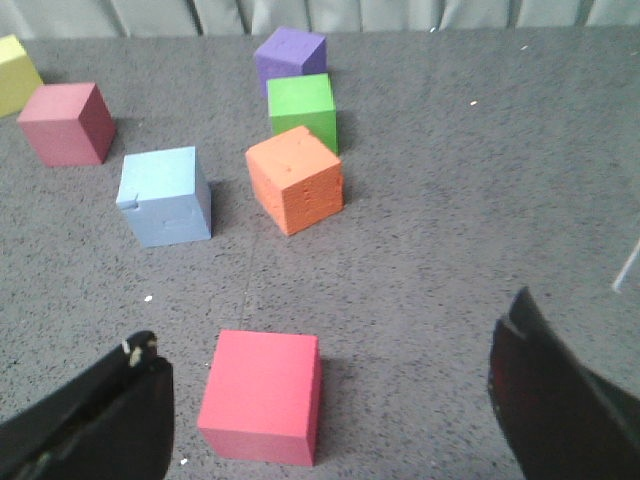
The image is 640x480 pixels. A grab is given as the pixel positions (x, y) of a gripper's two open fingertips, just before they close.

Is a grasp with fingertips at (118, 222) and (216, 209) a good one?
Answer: Yes

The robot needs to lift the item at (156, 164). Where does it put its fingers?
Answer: [[119, 220], [210, 173]]

